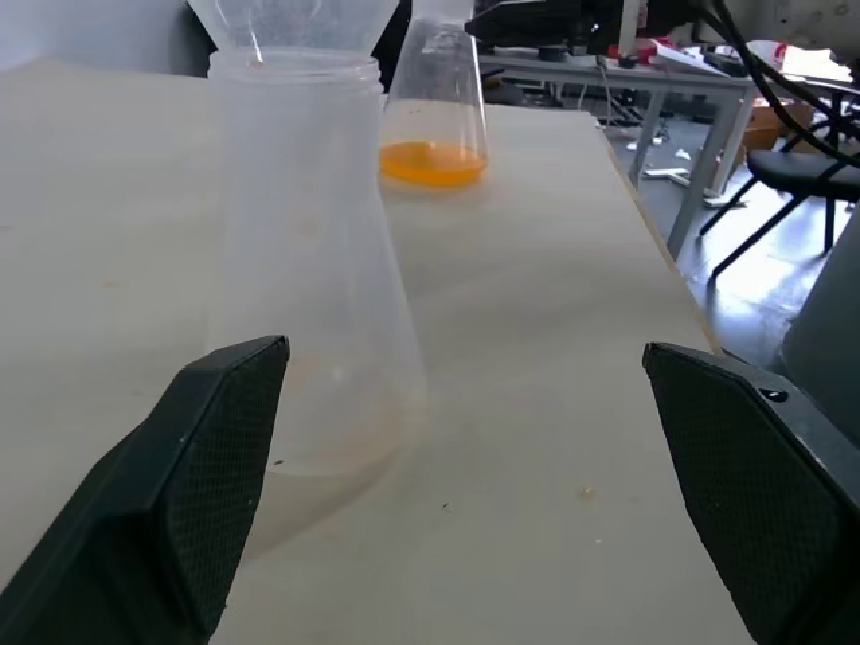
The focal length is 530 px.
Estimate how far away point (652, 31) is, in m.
0.30
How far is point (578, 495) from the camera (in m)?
0.20
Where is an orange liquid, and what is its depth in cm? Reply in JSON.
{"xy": [419, 161], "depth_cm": 41.3}
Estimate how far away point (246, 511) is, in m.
0.08
